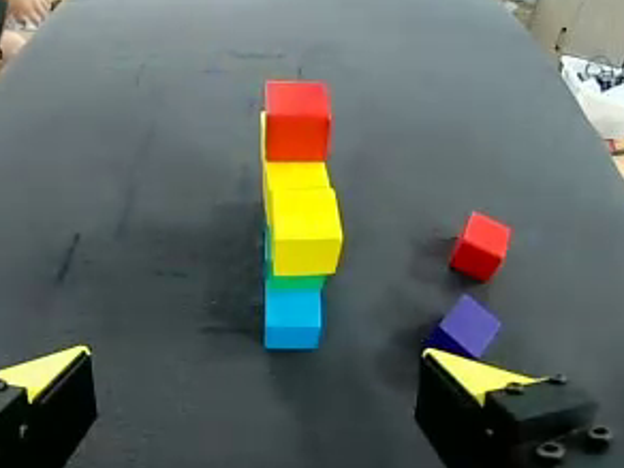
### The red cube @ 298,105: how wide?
3.0 cm.

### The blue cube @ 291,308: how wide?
3.0 cm.

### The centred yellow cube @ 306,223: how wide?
3.3 cm.

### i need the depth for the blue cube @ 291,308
23.4 cm.

